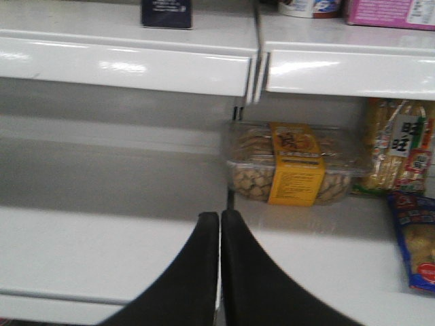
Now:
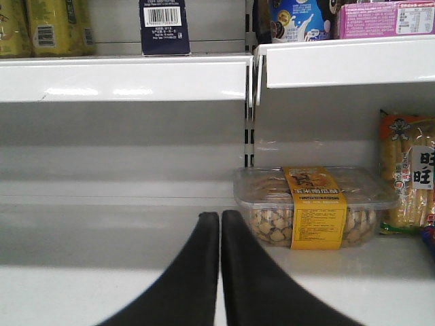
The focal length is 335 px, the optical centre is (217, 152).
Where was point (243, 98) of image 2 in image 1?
[242, 95]
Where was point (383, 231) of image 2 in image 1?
[353, 191]
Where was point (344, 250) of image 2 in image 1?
[315, 207]
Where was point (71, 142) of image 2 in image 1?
hidden
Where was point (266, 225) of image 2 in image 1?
[247, 182]
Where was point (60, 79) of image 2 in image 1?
[54, 56]
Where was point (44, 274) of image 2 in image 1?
[35, 215]
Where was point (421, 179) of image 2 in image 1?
[398, 147]
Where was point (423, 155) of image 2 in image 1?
[405, 124]
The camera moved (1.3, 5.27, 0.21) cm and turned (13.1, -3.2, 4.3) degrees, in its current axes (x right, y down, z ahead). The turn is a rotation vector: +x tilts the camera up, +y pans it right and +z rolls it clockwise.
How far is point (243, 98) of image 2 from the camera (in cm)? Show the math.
Match in image 1: (242, 95)
Lens distortion: small
Without the rotation = (242, 95) rotated by (-13.1, 3.2, -4.3) degrees = (259, 170)
Shift in y = 170 - 98 = 72 px
Pixels from centre = 170 - 152 = 18 px
Depth = (focal length * move down - pixels from centre * move ahead) / shift = (335 * 5.27 - 18 * 0.21) / 72 = (1765.45 - 3.78) / 72 = 1761.67 / 72 = 24.5 cm
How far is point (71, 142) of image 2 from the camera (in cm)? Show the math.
Match in image 1: hidden, so can't triangulate
Depth ~ 65.2 cm
